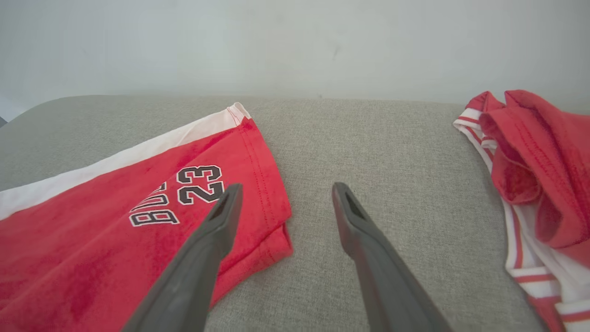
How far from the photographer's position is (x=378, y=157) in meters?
0.190

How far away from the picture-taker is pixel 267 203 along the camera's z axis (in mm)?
161

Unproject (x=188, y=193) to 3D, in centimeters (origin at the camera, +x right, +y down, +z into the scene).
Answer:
(-8.1, 2.2, 17.4)

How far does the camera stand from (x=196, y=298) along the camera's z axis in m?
0.065

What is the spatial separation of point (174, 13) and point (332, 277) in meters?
0.413

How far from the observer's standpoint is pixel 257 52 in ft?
1.170

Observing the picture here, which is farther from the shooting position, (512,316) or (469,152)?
(469,152)

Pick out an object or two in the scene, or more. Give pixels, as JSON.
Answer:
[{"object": "shorts", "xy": [115, 221]}]

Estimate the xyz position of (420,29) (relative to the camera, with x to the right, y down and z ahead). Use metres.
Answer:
(0.166, -0.177, 0.287)

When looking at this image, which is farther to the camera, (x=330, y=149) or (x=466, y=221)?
(x=330, y=149)

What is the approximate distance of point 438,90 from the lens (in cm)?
34.2

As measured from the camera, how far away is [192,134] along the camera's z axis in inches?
9.45

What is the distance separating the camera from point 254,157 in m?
0.194

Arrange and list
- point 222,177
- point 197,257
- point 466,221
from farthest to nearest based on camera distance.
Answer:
1. point 222,177
2. point 466,221
3. point 197,257

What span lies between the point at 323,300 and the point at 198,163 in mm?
144

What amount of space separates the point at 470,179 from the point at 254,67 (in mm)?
339

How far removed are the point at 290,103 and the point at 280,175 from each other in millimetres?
110

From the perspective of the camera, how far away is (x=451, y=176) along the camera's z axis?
170 mm
